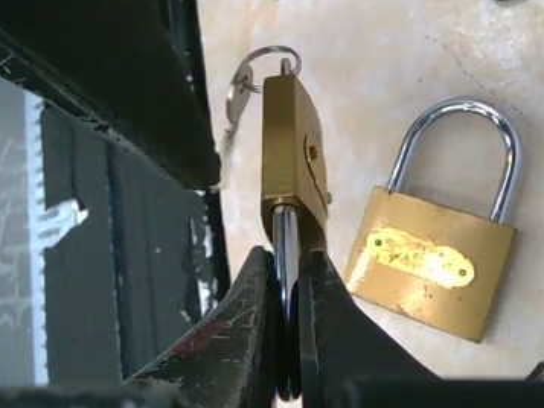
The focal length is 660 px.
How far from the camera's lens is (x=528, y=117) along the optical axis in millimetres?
282

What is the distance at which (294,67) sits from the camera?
345 millimetres

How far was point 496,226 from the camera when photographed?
26.6 centimetres

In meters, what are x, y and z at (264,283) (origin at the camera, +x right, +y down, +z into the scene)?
(-0.001, 0.014, 0.119)

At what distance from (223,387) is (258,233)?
0.869 feet

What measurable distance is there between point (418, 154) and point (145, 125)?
178 mm

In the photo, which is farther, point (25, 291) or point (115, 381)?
point (25, 291)

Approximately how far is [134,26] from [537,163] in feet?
0.613

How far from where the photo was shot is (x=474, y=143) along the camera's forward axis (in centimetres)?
29.2

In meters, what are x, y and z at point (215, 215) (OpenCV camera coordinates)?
(-0.029, 0.006, 0.356)

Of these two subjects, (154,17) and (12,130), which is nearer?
(154,17)

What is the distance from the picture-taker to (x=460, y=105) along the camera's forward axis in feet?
0.946

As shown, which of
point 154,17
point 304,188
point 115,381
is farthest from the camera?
point 115,381

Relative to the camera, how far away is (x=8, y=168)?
1.421ft

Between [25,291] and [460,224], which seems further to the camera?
[25,291]

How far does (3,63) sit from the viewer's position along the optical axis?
0.476 ft

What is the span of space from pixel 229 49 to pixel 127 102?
0.226 meters

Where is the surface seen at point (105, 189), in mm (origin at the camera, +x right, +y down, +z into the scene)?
(-95, -9, 388)

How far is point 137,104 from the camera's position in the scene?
0.515 feet

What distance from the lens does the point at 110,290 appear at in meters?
0.374

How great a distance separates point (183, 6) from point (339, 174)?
150mm

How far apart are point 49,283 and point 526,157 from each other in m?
0.276

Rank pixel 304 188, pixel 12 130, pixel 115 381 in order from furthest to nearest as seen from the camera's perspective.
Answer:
pixel 12 130 → pixel 115 381 → pixel 304 188
